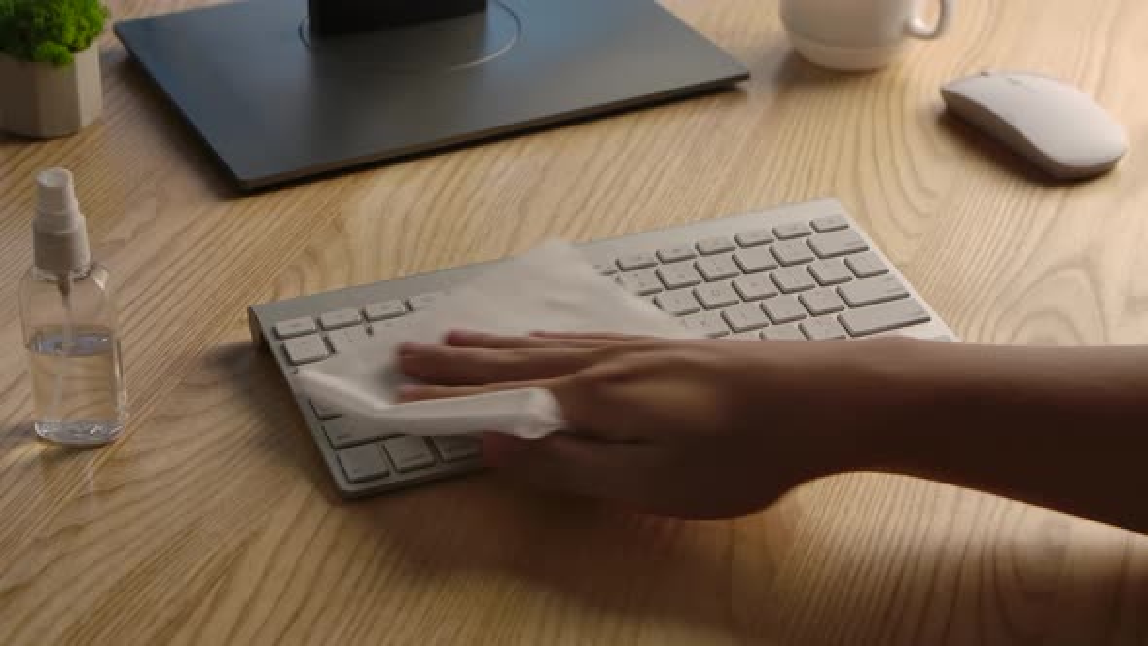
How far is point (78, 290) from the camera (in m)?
1.040
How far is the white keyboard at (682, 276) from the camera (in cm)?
113.5
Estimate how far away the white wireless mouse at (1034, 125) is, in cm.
128.9
